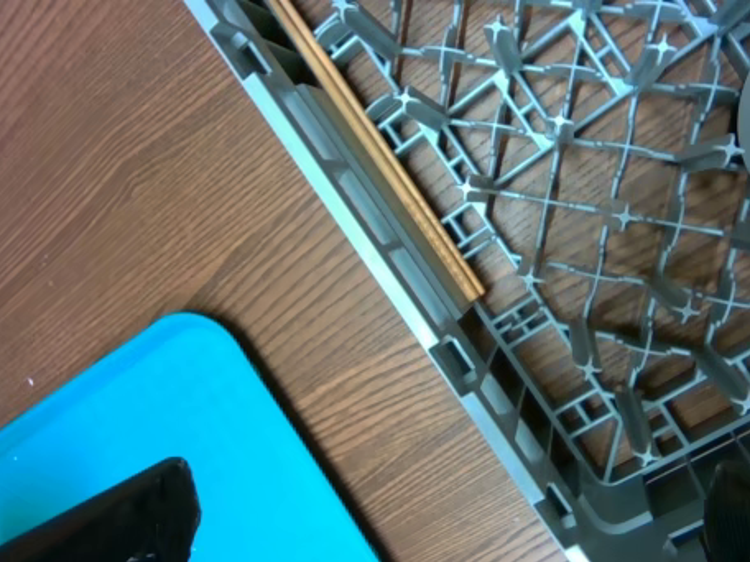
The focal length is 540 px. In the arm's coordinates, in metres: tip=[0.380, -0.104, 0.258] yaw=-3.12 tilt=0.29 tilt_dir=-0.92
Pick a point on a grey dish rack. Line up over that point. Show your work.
Grey dish rack: at (615, 503)
Spot straight below the gripper: (521, 272)
Offset right in the picture ≈ 0.064 m
Offset up in the picture ≈ -0.134 m
Picture right, in the arm's axes = (cos(yaw), sin(yaw)) = (cos(-3.12), sin(-3.12)) = (-1.000, -0.022)
Picture up, in the arm's axes = (-sin(yaw), cos(yaw)) = (0.022, -1.000)
Move = offset right × picture right + offset up × picture up = 0.064 × (-1.000, -0.022) + (-0.134) × (0.022, -1.000) = (-0.067, 0.133) m
New position = tip + move = (0.380, -0.104) + (-0.067, 0.133) = (0.313, 0.029) m
Length of the move = √((-0.067)² + 0.133²) = 0.149 m
Lined up to begin with (within 0.02 m)? 0.149 ≥ 0.02, so no
